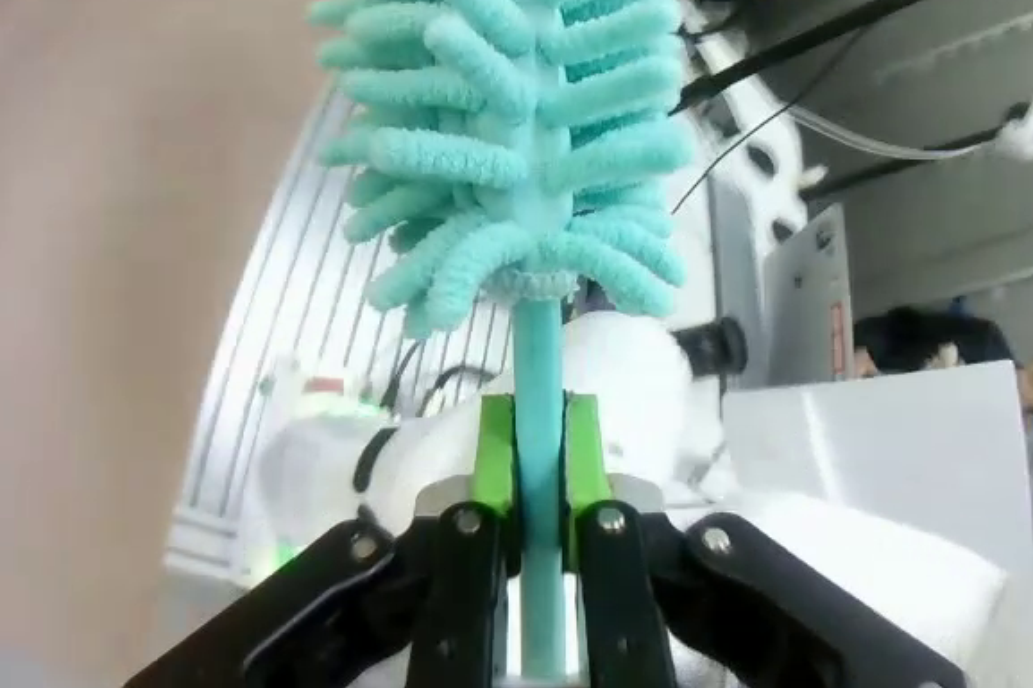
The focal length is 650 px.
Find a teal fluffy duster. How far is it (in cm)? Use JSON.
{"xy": [503, 65], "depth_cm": 10.0}
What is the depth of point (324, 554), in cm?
9.3
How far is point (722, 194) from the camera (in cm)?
112.5
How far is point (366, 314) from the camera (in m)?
0.709
